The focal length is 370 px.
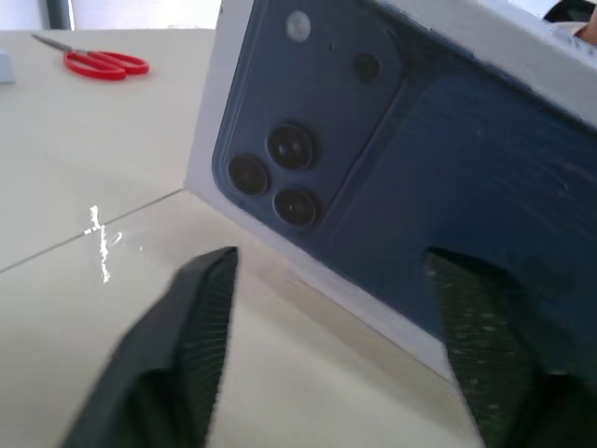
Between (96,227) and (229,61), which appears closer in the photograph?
(229,61)

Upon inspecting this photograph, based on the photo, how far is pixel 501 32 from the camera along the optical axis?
0.275 ft

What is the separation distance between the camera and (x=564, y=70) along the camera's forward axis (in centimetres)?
8.0

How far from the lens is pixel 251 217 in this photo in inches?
5.77

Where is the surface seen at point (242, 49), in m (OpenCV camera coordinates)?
(-0.018, -0.058, 0.118)

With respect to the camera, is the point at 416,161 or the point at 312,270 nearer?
the point at 416,161

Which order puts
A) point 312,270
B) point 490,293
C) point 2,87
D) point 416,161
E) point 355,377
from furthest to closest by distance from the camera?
point 2,87
point 355,377
point 312,270
point 416,161
point 490,293

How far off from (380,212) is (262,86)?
56 millimetres

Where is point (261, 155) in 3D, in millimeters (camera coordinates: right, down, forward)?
(-13, -25, 130)

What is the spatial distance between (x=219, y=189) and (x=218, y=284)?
0.076m

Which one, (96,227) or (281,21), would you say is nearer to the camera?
(281,21)

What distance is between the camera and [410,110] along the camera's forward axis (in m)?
0.097

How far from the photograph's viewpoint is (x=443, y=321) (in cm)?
8.8

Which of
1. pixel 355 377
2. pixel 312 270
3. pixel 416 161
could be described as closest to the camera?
pixel 416 161

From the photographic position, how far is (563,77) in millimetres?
80

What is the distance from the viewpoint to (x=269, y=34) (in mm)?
111

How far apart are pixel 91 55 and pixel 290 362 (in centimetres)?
45.1

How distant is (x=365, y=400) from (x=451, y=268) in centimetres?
10.9

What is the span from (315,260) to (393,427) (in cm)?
9.0

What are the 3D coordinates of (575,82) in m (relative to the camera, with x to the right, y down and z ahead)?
(0.061, -0.032, 0.079)

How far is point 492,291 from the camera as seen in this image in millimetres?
74

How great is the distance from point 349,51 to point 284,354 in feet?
0.455

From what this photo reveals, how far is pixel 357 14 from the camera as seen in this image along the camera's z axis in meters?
0.096
